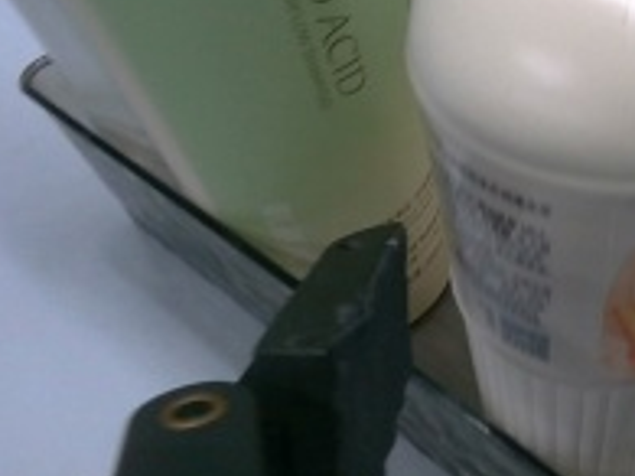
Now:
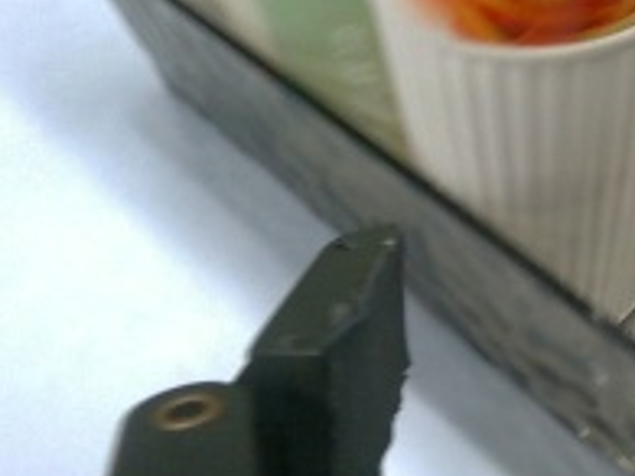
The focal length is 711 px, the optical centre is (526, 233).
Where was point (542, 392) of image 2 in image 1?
out of view
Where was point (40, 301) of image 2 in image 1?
[27, 429]
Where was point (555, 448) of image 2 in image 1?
out of view
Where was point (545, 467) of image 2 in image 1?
out of view
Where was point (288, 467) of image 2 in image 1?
on the gripper
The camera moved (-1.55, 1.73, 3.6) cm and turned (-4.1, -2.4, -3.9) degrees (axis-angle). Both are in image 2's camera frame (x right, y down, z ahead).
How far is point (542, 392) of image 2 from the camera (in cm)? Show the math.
In image 1: out of view, so can't triangulate
Estimated depth ≈ 18.2 cm
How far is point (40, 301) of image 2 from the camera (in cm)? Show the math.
In image 1: (27, 429)
Lens distortion: small
Without the rotation = (27, 429) rotated by (4.1, 2.4, 3.9) degrees = (67, 339)
Shift in y = 339 - 301 = 38 px
Pixels from centre = 339 - 233 = 106 px
Depth = (focal length * move down - pixels from centre * move ahead) / shift = (711 * 1.73 - 106 * 3.6) / 38 = (1230.03 - 381.6) / 38 = 848.43 / 38 = 22.3 cm
